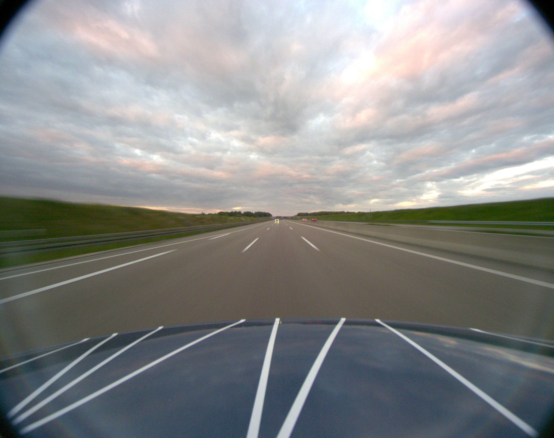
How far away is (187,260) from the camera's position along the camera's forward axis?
27.4 feet

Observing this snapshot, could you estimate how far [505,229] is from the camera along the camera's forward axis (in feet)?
68.6

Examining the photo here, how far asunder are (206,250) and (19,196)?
505 inches

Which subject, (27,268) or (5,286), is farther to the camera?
(27,268)

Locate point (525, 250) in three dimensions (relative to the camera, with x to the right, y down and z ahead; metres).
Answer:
(6.72, 0.79, 5.28)

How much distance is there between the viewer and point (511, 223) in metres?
20.7

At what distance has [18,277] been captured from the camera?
630 centimetres

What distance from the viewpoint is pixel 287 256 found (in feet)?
28.2

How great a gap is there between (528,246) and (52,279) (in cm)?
1377

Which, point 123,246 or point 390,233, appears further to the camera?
point 123,246

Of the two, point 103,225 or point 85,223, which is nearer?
point 85,223

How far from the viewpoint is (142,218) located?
20.8 meters

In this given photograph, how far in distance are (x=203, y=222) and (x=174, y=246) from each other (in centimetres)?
2244

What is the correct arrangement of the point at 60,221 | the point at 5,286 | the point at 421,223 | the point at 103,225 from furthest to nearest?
the point at 421,223 > the point at 103,225 > the point at 60,221 > the point at 5,286

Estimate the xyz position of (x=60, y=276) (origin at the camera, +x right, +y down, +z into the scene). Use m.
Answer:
(-7.09, 1.79, 6.35)

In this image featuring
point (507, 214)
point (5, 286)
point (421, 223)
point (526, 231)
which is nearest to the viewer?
point (5, 286)

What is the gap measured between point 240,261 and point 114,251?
330 inches

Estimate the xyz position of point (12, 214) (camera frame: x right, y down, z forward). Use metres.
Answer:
(-15.02, -0.37, 11.00)

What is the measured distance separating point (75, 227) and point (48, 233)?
1919mm

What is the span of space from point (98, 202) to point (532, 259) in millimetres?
27771

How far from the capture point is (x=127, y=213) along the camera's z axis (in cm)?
1960

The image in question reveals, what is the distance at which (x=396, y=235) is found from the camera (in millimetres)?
11135

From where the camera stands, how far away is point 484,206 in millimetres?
30117
